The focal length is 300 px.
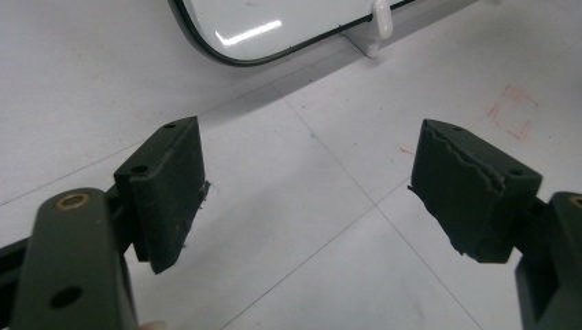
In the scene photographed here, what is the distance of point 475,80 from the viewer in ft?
0.696

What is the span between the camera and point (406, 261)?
0.141m

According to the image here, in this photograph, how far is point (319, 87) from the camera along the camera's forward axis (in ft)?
0.602

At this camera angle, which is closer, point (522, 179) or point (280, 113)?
point (522, 179)

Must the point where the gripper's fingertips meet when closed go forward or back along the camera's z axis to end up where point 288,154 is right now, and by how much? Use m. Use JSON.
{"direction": "forward", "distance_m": 0.051}

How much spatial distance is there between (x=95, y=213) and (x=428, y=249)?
0.141m

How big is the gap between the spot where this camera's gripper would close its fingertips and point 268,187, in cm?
4.6

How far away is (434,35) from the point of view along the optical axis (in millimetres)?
229

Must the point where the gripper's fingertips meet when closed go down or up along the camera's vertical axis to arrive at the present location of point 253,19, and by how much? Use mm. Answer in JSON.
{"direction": "up", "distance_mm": 64}

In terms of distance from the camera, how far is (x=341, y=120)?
0.175 meters

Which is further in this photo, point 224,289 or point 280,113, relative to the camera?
point 280,113

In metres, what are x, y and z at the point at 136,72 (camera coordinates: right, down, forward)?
(-0.087, -0.052, 0.166)

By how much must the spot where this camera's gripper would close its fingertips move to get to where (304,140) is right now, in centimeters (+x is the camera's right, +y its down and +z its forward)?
(0.2, -0.9, 5.6)

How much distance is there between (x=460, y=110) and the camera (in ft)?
0.643

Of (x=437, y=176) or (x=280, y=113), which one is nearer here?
(x=437, y=176)

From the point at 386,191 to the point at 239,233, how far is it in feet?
0.259

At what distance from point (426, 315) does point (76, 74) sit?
21.2cm

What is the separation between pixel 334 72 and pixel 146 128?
0.384 ft

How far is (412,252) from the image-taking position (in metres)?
0.144

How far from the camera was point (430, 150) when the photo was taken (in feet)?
0.310

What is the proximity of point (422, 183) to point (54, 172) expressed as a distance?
0.508ft

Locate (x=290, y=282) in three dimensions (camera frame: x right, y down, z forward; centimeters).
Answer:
(0.0, 5.1, 12.8)

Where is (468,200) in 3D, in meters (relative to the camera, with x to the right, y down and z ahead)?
(0.048, 0.009, 0.080)

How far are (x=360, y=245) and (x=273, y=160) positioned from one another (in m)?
0.060

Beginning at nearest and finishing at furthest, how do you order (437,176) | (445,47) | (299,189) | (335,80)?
(437,176)
(299,189)
(335,80)
(445,47)

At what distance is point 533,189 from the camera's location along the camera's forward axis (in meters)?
0.072

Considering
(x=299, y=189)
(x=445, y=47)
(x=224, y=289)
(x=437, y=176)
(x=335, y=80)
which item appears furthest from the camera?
(x=445, y=47)
